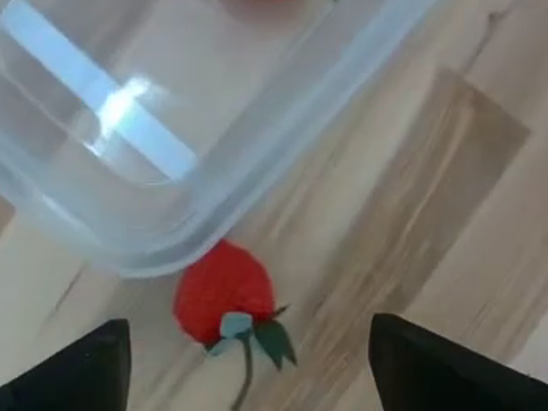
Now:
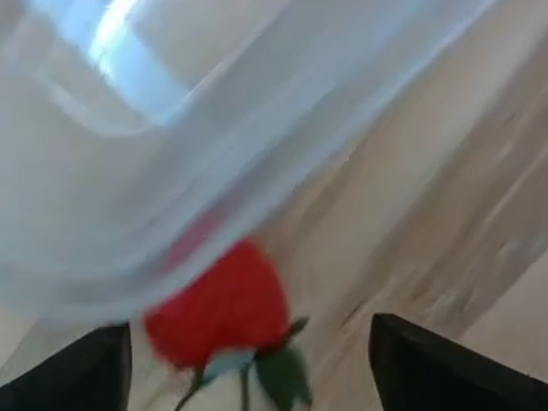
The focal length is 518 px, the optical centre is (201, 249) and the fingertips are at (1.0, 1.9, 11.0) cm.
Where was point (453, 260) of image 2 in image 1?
[386, 261]
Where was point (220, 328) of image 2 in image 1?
[228, 304]
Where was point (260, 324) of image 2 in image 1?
[256, 301]
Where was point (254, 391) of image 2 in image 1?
[254, 348]
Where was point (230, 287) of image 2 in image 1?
[232, 275]
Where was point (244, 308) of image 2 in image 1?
[243, 289]
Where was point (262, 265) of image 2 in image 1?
[252, 267]
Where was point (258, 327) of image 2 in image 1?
[255, 303]
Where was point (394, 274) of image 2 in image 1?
[346, 273]
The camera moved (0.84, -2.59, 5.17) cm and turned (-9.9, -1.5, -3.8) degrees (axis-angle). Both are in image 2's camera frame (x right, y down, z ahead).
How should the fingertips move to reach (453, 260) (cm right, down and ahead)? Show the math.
In image 1: (386, 261)
Lens distortion: small
Without the rotation = (386, 261) rotated by (9.9, 1.5, 3.8) degrees = (405, 184)
Parallax in y = 184 - 260 = -76 px
Pixels from centre = 184 - 249 = -65 px
Depth = (focal length · move down - pixels from centre · move ahead) / parallax = (518 · (-2.59) - (-65) · 5.17) / (-76) = (-1341.62 - (-336.05)) / (-76) = -1005.57 / (-76) = 13.2 cm
Right of the camera = (x - centre x) · depth / focal length = (453 - 201) · 13.2 / 518 = 6.4 cm
Down from the camera = (y - centre y) · depth / focal length = (260 - 249) · 13.2 / 518 = 0.3 cm
From the fingertips = (right, down, depth) - fingertips = (6.4, 0.3, 13.2) - (1.0, 1.9, 11.0) = (5.4, -1.6, 2.2) cm
Between the fingers? no
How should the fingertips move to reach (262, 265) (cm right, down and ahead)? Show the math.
In image 1: (252, 267)
Lens distortion: small
Without the rotation = (252, 267) rotated by (9.9, 1.5, 3.8) degrees = (268, 181)
Parallax in y = 181 - 265 = -84 px
Pixels from centre = 181 - 249 = -68 px
Depth = (focal length · move down - pixels from centre · move ahead) / parallax = (518 · (-2.59) - (-68) · 5.17) / (-84) = (-1341.62 - (-351.56)) / (-84) = -990.06 / (-84) = 11.8 cm
Right of the camera = (x - centre x) · depth / focal length = (262 - 201) · 11.8 / 518 = 1.4 cm
Down from the camera = (y - centre y) · depth / focal length = (265 - 249) · 11.8 / 518 = 0.4 cm
From the fingertips = (right, down, depth) - fingertips = (1.4, 0.4, 11.8) - (1.0, 1.9, 11.0) = (0.4, -1.5, 0.8) cm
Between the fingers? maybe
